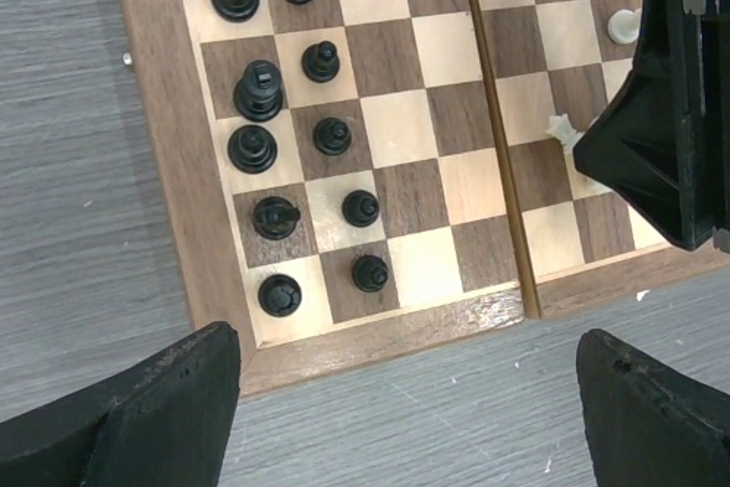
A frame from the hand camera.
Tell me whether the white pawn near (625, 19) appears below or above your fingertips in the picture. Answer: above
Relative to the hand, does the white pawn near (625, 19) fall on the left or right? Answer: right
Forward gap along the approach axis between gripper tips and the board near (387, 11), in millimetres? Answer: approximately 176 mm
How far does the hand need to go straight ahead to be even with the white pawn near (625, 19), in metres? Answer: approximately 0.201 m
